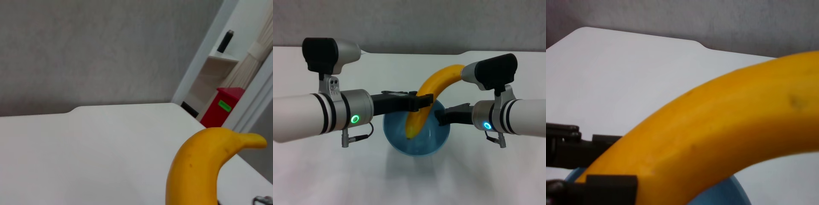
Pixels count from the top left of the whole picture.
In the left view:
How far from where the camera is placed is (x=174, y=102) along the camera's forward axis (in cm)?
77.9

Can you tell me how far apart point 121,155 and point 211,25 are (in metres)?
0.41

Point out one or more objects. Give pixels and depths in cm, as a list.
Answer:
- red bin (223,106): 157.3 cm
- dark bottle (225,41): 183.4 cm

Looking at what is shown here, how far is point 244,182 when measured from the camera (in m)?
0.55

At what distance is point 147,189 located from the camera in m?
0.43

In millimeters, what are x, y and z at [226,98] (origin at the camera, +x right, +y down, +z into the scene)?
(551, -28, 1555)

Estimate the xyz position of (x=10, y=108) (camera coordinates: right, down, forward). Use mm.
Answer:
(-222, 9, 471)

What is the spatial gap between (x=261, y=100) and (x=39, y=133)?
2.541 feet

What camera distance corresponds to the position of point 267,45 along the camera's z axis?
1.62 meters

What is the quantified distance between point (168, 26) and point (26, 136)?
372 millimetres

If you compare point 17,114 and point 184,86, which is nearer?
point 17,114

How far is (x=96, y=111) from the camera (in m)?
0.57

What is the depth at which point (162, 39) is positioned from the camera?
594mm

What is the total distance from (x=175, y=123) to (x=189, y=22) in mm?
249

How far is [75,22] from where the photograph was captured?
0.43 meters

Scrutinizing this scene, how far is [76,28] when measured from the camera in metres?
0.44

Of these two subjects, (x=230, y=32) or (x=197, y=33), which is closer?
(x=197, y=33)
